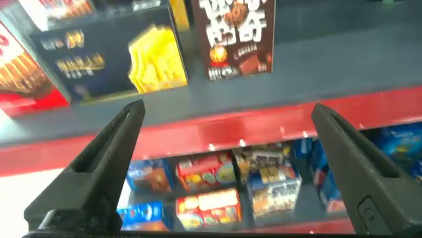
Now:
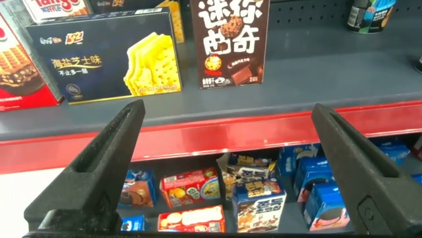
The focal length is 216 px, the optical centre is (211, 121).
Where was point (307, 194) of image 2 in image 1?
[323, 177]
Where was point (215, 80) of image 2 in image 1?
[222, 72]
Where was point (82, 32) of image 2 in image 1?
[82, 35]
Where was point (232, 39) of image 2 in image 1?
[237, 29]
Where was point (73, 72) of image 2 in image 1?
[79, 75]
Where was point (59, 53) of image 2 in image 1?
[64, 58]
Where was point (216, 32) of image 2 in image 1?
[219, 22]
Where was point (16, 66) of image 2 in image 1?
[25, 73]
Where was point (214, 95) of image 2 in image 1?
[222, 88]
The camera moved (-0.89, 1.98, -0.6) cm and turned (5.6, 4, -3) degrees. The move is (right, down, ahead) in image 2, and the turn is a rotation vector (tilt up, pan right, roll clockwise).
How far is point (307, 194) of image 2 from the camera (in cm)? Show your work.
In image 1: (323, 177)
Lens distortion: small
Without the rotation = (323, 177) rotated by (-5.6, -4, 3) degrees = (304, 203)
Disparity in y = 203 - 194 = 9 px, too small to triangulate
Depth by eye ~ 56.7 cm
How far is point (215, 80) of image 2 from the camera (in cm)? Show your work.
In image 1: (222, 72)
Lens distortion: small
Without the rotation = (222, 72) rotated by (-5.6, -4, 3) degrees = (209, 94)
Disparity in y = 94 - 80 = 14 px
Pixels from centre = 94 - 121 = -27 px
Depth = (focal length * move down - pixels from centre * move ahead) / disparity = (216 * 1.98 - (-27) * (-0.6)) / 14 = (427.68 - 16.2) / 14 = 411.48 / 14 = 29.4 cm
